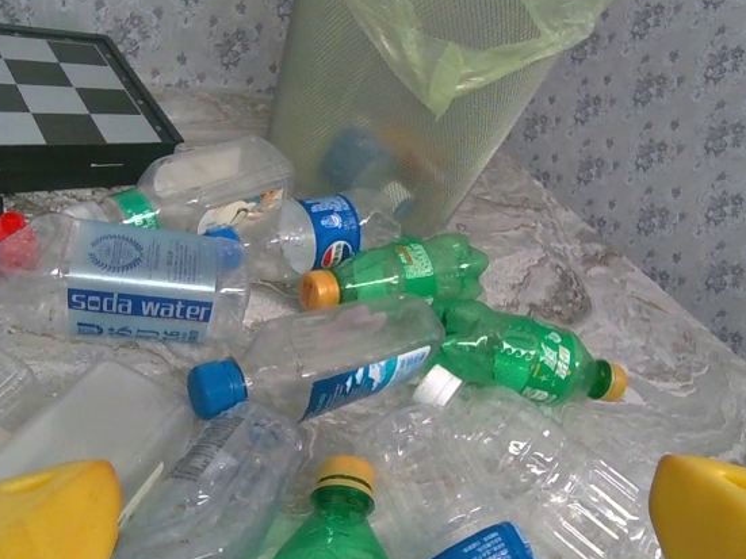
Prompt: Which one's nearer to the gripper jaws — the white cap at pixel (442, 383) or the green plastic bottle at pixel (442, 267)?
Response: the white cap

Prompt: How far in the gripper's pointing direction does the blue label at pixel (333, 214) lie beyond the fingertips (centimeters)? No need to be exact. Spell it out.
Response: thirty-two centimetres

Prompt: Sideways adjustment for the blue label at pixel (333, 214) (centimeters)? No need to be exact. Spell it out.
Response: four centimetres to the left

